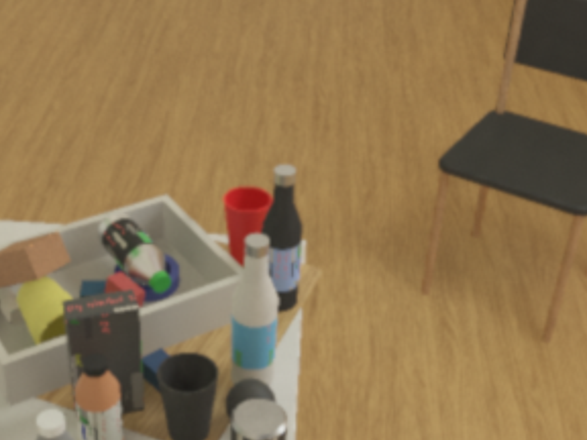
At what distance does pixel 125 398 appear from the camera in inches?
48.92

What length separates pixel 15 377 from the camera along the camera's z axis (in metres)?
1.239

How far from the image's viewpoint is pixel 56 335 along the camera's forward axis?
136.6 cm

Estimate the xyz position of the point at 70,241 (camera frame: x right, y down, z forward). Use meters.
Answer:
(-0.350, 0.033, 1.494)

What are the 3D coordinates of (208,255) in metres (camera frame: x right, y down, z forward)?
(-0.130, 0.055, 1.474)

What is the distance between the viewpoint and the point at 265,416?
3.623 feet

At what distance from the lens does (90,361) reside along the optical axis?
1.133 meters

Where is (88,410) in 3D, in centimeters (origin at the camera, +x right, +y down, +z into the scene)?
(-24.7, 23.0, 114.2)

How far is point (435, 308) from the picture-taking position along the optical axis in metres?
2.916

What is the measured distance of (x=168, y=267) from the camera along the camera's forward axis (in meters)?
1.505

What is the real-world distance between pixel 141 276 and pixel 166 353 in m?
0.148

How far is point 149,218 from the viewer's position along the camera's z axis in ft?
5.138

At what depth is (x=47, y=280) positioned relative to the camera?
136.9 centimetres
